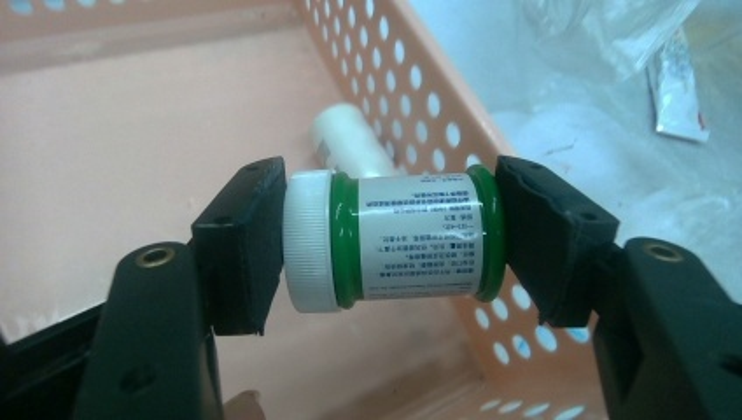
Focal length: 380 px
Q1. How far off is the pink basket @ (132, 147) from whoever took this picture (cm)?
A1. 19.5 centimetres

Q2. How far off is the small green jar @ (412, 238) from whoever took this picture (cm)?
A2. 8.9 centimetres

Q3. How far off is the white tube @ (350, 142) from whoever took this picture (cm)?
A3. 17.8 centimetres

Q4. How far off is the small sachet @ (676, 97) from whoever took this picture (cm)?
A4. 25.8 centimetres

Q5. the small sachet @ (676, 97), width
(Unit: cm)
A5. 3.0 centimetres

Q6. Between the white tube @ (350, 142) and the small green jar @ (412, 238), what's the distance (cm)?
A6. 9.9 centimetres

